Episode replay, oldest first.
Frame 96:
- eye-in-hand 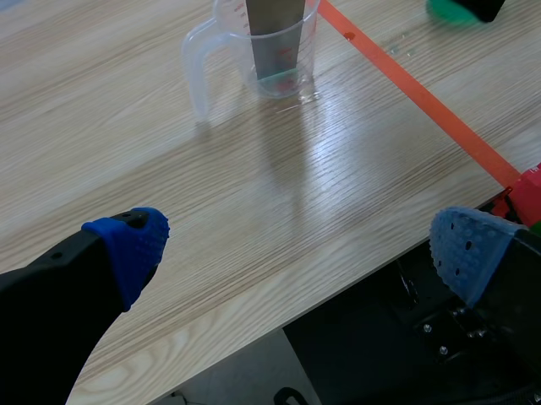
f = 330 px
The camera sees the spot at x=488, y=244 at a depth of 3.3 inches.
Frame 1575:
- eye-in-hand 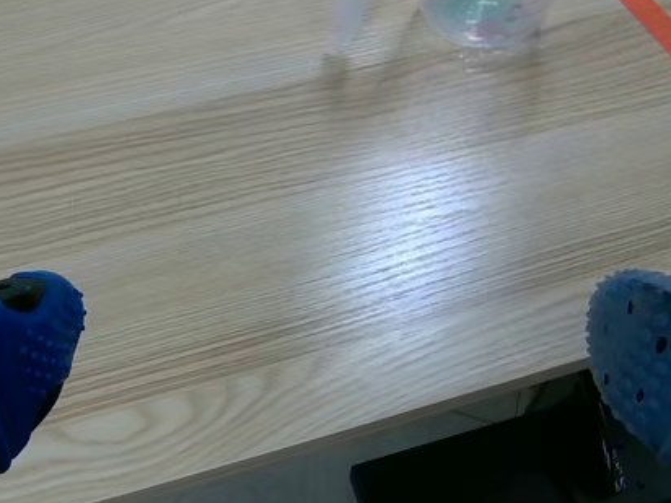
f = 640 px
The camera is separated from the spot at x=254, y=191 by 12.6 inches.
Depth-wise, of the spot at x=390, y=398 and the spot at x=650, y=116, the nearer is the spot at x=390, y=398.
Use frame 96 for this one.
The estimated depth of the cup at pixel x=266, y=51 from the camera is 10.7 inches.
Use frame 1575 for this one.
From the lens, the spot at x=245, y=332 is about 11.0 inches away.
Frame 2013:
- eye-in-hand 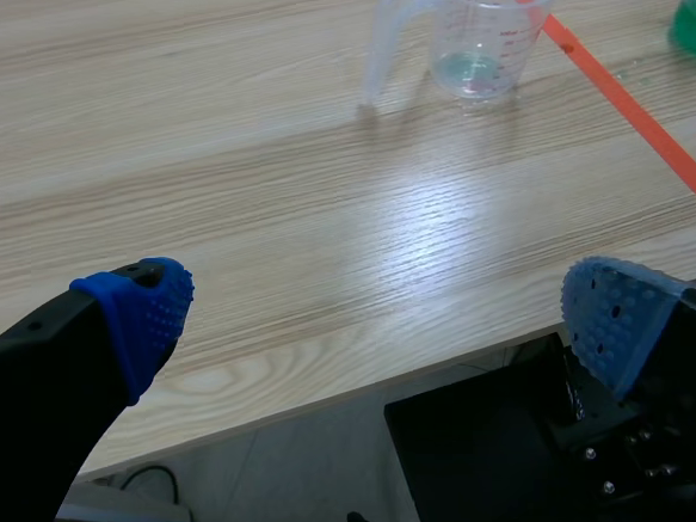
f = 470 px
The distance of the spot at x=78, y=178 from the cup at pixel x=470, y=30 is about 11.7 inches.
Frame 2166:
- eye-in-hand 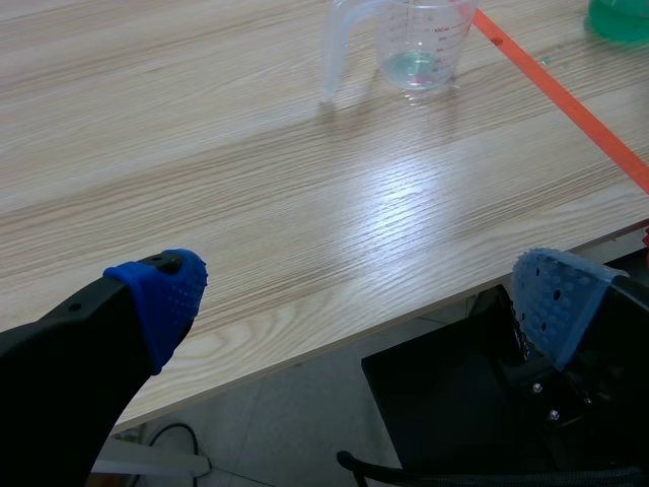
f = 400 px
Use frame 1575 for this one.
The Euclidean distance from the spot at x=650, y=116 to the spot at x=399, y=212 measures 5.9 inches.
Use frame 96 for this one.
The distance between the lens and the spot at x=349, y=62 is 13.5 inches.
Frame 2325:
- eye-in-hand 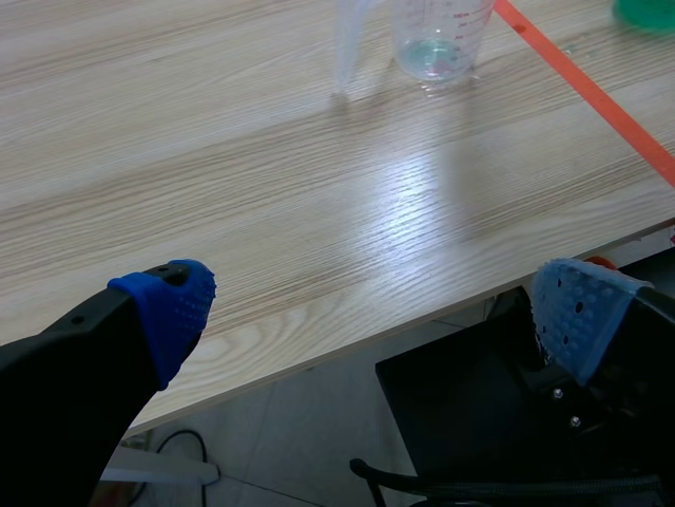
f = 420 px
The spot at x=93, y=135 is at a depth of 14.0 inches.
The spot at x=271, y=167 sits 12.7 inches from the camera.
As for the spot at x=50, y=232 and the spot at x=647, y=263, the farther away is the spot at x=647, y=263.
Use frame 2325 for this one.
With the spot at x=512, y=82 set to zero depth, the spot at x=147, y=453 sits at 12.5 inches.
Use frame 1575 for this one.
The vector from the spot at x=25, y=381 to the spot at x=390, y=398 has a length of 7.5 inches.
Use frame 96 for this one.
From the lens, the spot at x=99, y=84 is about 15.1 inches away.
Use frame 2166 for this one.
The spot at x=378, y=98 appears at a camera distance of 14.2 inches.
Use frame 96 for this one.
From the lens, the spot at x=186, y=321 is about 10.1 inches away.
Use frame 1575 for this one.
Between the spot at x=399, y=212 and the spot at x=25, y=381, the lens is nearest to the spot at x=25, y=381.
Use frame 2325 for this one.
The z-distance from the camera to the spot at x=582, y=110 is 13.0 inches.
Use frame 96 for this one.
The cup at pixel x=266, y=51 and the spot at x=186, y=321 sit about 8.9 inches from each other.
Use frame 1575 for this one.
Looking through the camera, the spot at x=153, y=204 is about 12.4 inches away.
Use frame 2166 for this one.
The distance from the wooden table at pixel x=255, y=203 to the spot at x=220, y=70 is 6.9 inches.
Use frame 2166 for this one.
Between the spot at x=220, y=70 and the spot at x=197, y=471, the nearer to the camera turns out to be the spot at x=220, y=70.
